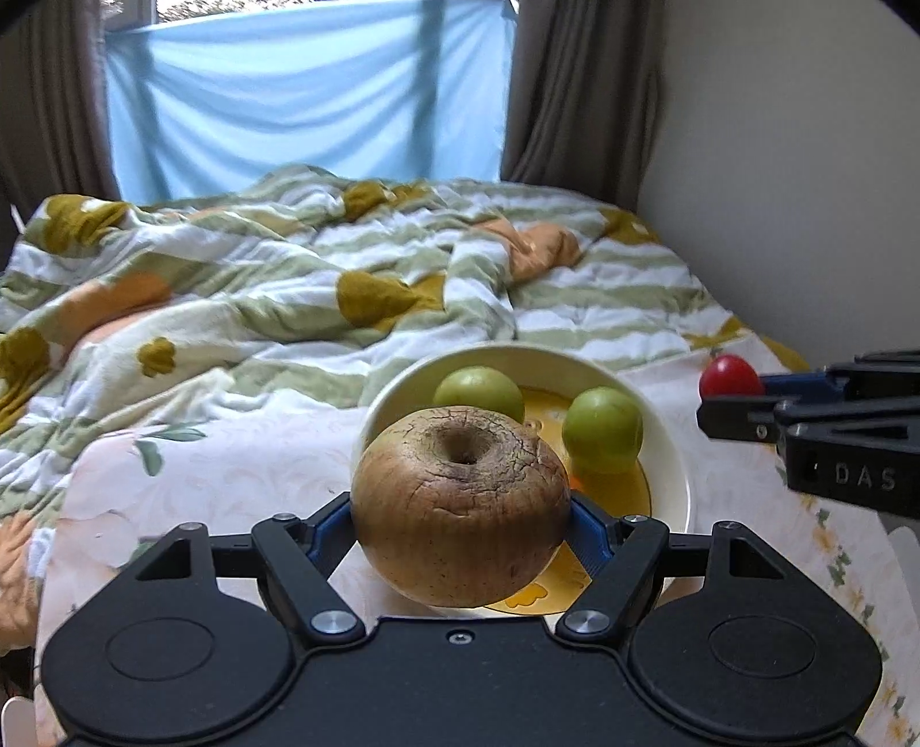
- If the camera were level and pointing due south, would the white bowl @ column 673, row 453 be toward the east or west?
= west
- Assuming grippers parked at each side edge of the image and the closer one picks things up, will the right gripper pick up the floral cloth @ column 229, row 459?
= no
